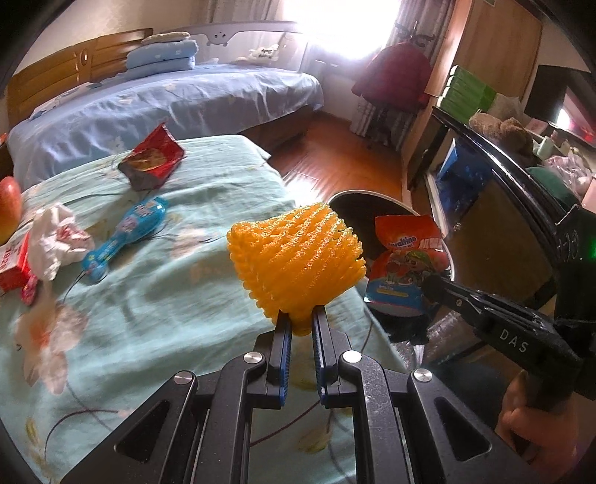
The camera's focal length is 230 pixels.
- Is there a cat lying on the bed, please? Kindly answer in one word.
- No
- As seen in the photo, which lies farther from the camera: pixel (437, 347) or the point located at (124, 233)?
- Pixel (437, 347)
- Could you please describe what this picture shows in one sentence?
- A black two-jawed gripper holds an orange-yellow foam net over a cloth-covered table with wrappers on it, in a bedroom with a bed and a bright window behind.
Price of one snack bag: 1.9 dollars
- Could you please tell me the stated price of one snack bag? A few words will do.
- 1.9 dollars
